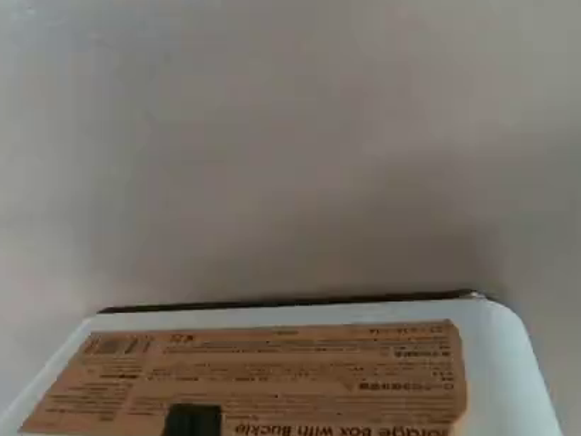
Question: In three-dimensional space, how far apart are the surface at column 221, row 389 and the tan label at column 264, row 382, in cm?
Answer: 1.5 centimeters

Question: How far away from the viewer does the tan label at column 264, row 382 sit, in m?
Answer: 0.192 meters

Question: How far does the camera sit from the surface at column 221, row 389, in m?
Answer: 0.191 meters

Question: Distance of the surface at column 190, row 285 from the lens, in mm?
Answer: 247 millimeters

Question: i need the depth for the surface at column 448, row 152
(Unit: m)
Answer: 0.196 meters

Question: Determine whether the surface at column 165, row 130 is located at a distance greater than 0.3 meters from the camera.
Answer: nope

